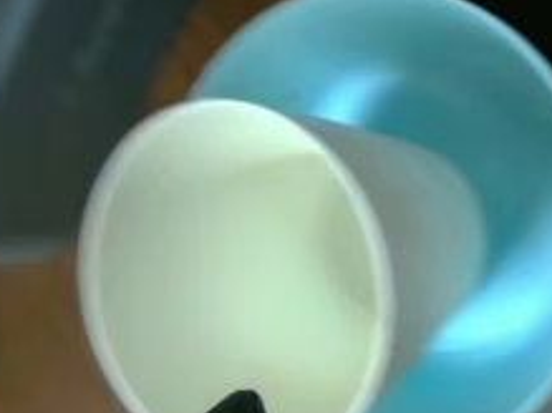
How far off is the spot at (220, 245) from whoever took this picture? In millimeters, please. 190 mm.
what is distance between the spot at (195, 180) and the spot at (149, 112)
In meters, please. 0.121 m.
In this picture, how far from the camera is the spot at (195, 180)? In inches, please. 7.3 in.
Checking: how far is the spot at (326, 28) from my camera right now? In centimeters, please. 21.6 cm.
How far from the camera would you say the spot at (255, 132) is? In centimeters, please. 17.5 cm.
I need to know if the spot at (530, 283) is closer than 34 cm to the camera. Yep.
